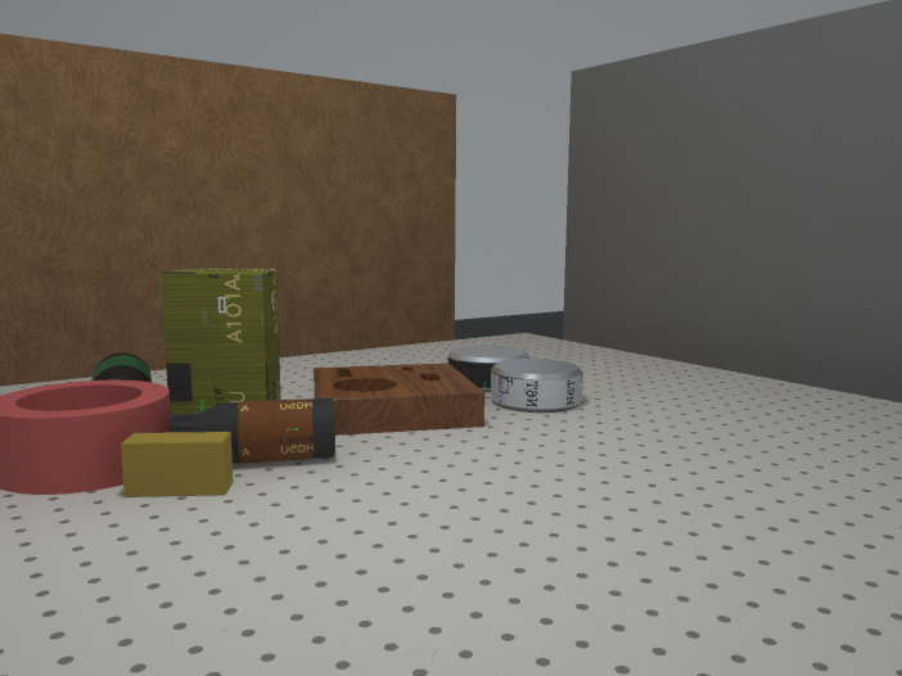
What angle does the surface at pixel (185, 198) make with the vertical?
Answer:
About 0°
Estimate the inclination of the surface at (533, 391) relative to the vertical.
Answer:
About 0°
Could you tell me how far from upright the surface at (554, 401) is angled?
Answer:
About 1°
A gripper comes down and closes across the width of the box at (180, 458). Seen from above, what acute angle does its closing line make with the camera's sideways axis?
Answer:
About 86°
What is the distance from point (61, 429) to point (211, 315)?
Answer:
About 19.2 centimeters
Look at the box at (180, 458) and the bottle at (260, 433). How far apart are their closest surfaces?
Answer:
About 2.2 centimeters
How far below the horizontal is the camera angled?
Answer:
About 9°
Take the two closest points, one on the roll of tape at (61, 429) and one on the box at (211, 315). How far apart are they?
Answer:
About 7.4 centimeters
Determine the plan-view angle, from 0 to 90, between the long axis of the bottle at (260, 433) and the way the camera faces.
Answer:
About 77°
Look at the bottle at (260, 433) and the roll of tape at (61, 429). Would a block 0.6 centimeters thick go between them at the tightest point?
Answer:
No
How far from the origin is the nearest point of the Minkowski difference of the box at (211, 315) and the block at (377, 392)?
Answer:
About 3.1 centimeters
